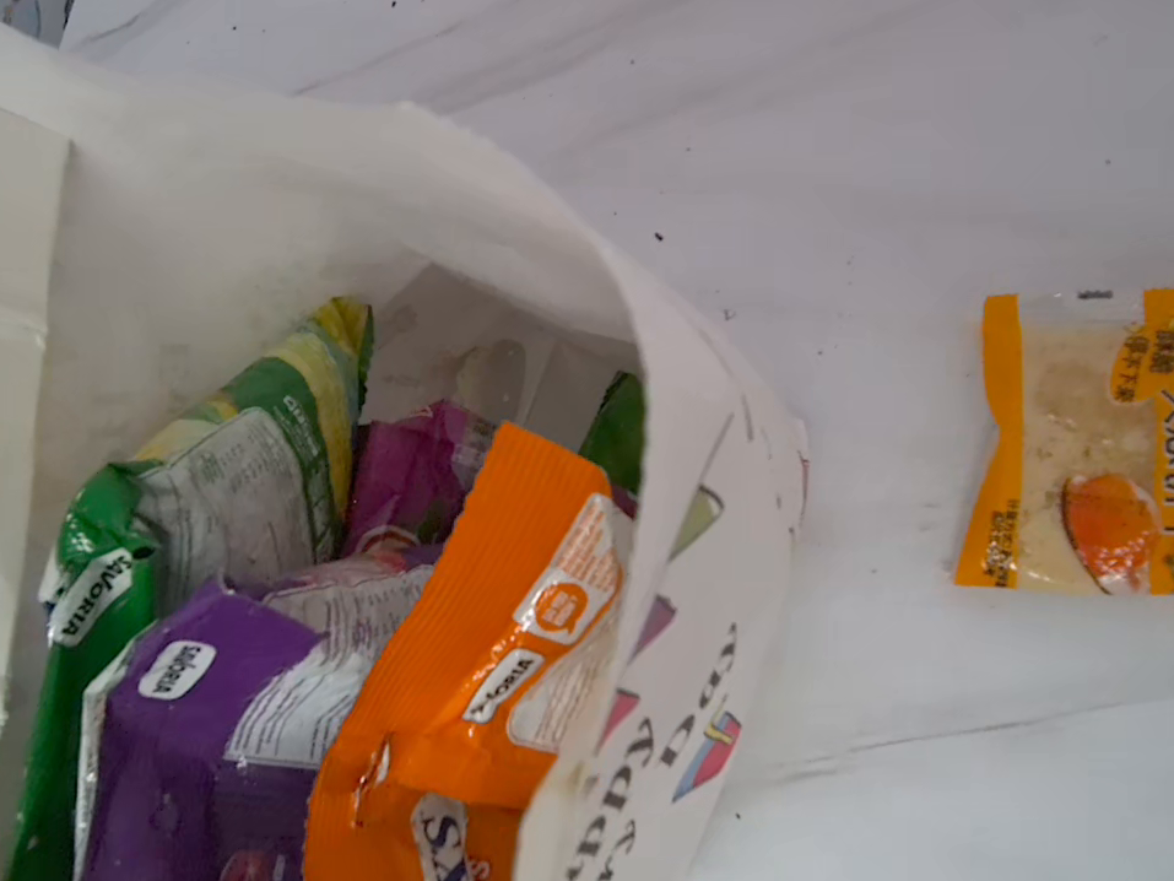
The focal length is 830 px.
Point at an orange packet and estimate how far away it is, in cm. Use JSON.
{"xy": [1115, 376], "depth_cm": 26.2}
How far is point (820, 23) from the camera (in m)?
0.347
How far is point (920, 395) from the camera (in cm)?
30.9
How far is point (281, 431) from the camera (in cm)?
20.6
